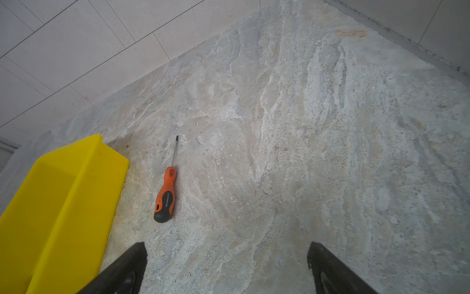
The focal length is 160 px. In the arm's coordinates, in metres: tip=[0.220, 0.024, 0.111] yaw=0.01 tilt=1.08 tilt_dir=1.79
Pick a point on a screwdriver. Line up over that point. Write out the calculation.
Screwdriver: at (165, 197)
Spot straight below the gripper: (261, 256)
Gap right in the image ≈ -0.126 m
Gap up in the image ≈ 0.071 m
Image right, in the arm's axes = (cos(yaw), sin(yaw)) = (cos(0.01), sin(0.01)) = (1.000, 0.010)
Image up, in the arm's axes = (-sin(yaw), cos(yaw)) = (-0.010, 1.000)
Move = gap right * image right + gap up * image up = -0.126 * (1.000, 0.010) + 0.071 * (-0.010, 1.000) = (-0.127, 0.070) m
Target = tip + move = (0.220, 0.024) + (-0.127, 0.070) = (0.093, 0.094) m
Distance to move = sqrt((-0.127)^2 + 0.070^2) = 0.145 m
Lined up before the move (within 0.02 m)? 0.145 >= 0.02, so no
